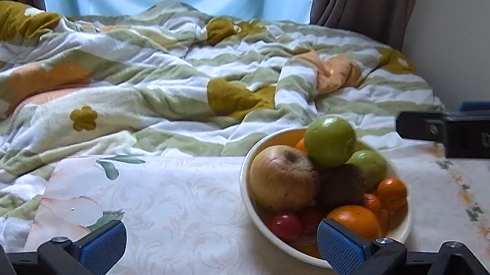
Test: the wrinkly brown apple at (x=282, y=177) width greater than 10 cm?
No.
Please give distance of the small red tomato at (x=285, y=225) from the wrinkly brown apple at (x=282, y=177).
4.4 cm.
